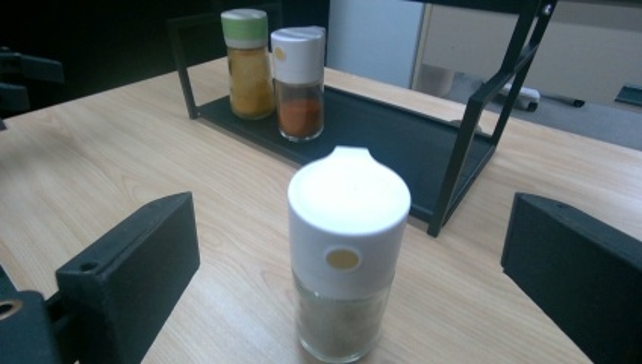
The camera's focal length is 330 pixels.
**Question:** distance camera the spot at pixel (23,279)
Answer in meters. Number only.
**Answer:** 0.275

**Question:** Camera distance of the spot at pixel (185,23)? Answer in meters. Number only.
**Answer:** 0.445

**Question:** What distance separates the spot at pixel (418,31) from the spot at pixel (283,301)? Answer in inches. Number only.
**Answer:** 67.5

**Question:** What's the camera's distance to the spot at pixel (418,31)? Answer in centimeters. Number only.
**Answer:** 164.9

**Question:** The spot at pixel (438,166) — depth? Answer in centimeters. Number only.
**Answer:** 39.4

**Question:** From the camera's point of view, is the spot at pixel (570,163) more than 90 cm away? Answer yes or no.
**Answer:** No.

